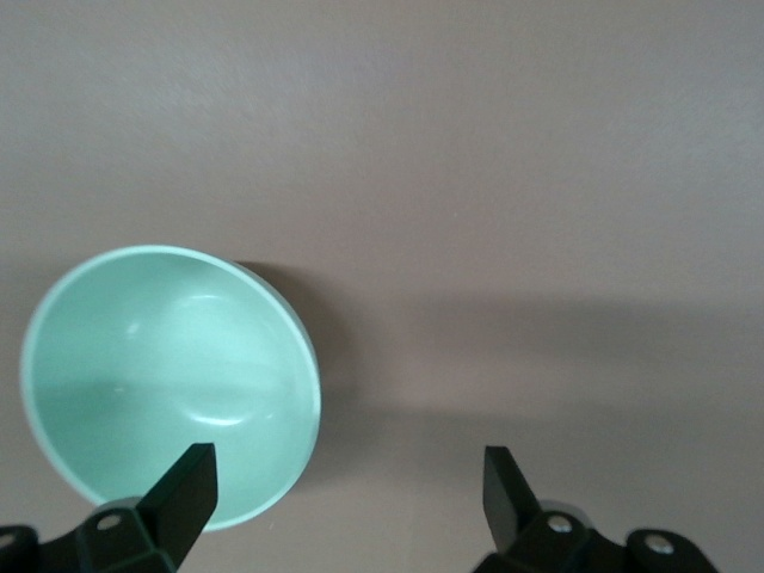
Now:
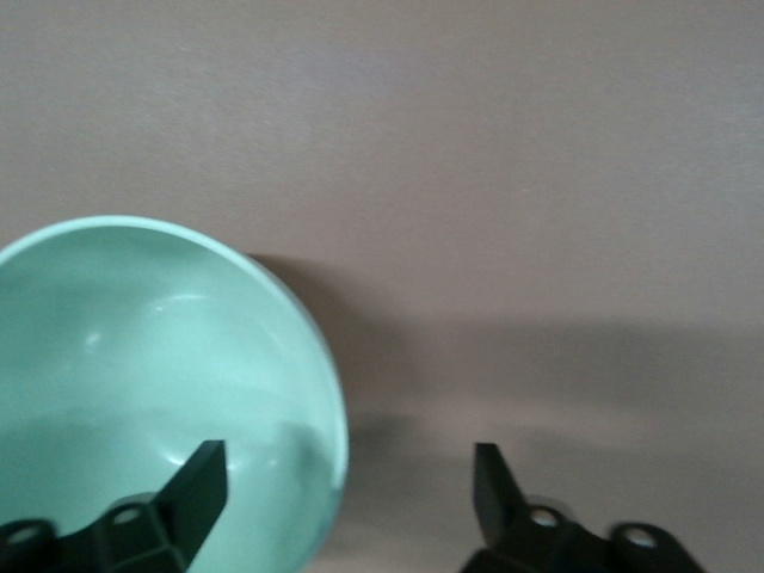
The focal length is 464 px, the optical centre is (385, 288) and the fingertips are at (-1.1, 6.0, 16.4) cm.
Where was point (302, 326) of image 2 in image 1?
[290, 318]
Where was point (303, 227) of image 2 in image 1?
[290, 242]
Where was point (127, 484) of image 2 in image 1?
[160, 436]
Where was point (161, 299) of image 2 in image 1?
[182, 298]
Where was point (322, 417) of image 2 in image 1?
[304, 385]
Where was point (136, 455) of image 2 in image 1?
[166, 414]
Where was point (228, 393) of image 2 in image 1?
[235, 366]
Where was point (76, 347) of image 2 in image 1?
[120, 335]
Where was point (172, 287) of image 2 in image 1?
[190, 289]
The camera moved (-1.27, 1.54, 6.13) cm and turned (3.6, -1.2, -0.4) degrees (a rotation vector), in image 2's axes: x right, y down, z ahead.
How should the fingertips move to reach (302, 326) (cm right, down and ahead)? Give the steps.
Same point in image 1: (290, 318)
Lens distortion: small
Corrected for the turn = (290, 318) rotated by (-3.6, 1.2, 0.4) degrees = (299, 347)
Shift in y = 347 − 326 = 21 px
Pixels from centre = 347 − 288 = 59 px
Depth = (focal length × move down − pixels from centre × move ahead) ÷ shift = (464 × 1.54 − 59 × 6.13) ÷ 21 = (714.56 − 361.67) ÷ 21 = 352.89 ÷ 21 = 16.8 cm
Right of the camera = (x − centre x) × depth ÷ focal length = (302 − 385) × 16.8 ÷ 464 = -3.0 cm
Down from the camera = (y − centre y) × depth ÷ focal length = (326 − 288) × 16.8 ÷ 464 = 1.4 cm
Offset = (right, down, depth) − fingertips = (-3.0, 1.4, 16.8) − (-1.1, 6.0, 16.4) = (-1.9, -4.6, 0.4) cm
Between the fingers? no
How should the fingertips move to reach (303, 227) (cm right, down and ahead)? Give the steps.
Same point in image 1: (290, 242)
Lens distortion: small
Corrected for the turn = (290, 242) rotated by (-3.6, 1.2, 0.4) degrees = (301, 271)
Shift in y = 271 − 227 = 44 px
Pixels from centre = 271 − 288 = -17 px
Depth = (focal length × move down − pixels from centre × move ahead) ÷ shift = (464 × 1.54 − (-17) × 6.13) ÷ 44 = (714.56 − (-104.21)) ÷ 44 = 818.77 ÷ 44 = 18.6 cm
Right of the camera = (x − centre x) × depth ÷ focal length = (303 − 385) × 18.6 ÷ 464 = -3.3 cm
Down from the camera = (y − centre y) × depth ÷ focal length = (227 − 288) × 18.6 ÷ 464 = -2.4 cm
Offset = (right, down, depth) − fingertips = (-3.3, -2.4, 18.6) − (-1.1, 6.0, 16.4) = (-2.2, -8.4, 2.2) cm
Between the fingers? no
